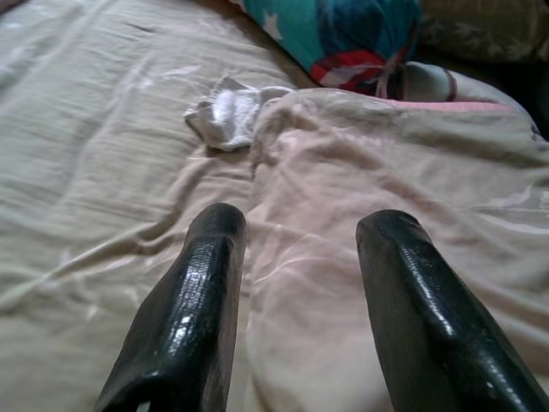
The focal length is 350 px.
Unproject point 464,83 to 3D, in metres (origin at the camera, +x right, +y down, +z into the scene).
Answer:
(0.357, -0.231, 0.649)

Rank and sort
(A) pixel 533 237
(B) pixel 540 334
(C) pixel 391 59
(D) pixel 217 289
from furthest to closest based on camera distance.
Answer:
(C) pixel 391 59 → (A) pixel 533 237 → (B) pixel 540 334 → (D) pixel 217 289

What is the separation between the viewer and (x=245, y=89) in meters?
0.592

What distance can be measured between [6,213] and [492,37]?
3.002 ft

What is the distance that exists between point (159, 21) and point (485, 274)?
715 millimetres

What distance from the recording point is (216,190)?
468 mm

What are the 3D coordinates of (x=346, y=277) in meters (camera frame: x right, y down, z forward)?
(0.059, 0.061, 0.292)

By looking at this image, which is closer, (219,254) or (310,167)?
(219,254)

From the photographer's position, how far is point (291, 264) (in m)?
0.306

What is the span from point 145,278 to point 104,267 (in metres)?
0.045

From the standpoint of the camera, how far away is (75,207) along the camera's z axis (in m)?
0.410

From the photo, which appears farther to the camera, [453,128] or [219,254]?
[453,128]

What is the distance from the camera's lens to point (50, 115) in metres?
0.490

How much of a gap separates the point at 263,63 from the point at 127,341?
67.3 centimetres

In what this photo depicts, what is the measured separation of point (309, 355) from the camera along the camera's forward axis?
0.815 ft

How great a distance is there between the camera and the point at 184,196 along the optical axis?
45.1cm

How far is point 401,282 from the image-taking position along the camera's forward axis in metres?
0.070

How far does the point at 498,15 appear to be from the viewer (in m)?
0.702

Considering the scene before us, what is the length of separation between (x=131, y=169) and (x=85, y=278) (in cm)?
16.2

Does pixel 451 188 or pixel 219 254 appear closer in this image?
pixel 219 254

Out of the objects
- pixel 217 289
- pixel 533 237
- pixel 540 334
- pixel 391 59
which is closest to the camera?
pixel 217 289

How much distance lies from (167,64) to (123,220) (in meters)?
0.336

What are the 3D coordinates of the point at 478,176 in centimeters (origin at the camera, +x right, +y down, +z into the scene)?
(23.2, -3.3, 39.3)
